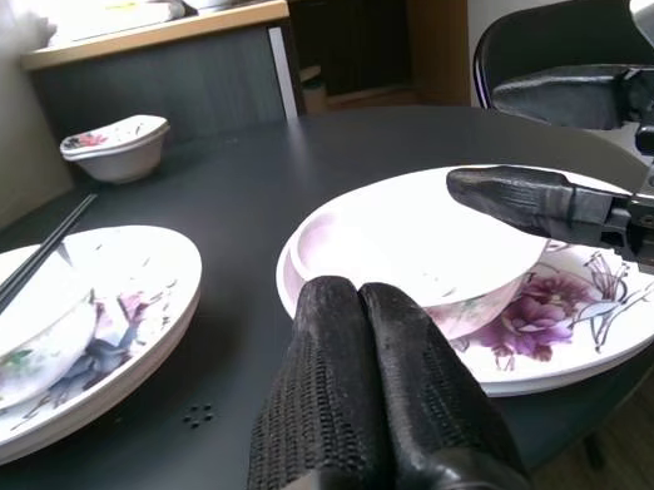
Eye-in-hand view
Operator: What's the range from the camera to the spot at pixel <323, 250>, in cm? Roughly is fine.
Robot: 31 centimeters
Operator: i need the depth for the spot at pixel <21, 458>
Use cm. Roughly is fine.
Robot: 25 centimeters
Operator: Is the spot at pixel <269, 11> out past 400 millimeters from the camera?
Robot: Yes
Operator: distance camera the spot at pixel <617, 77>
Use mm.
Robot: 194 millimeters
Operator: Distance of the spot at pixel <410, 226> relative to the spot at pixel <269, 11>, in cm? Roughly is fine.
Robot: 56 centimeters
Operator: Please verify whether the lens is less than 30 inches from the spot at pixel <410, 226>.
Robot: Yes
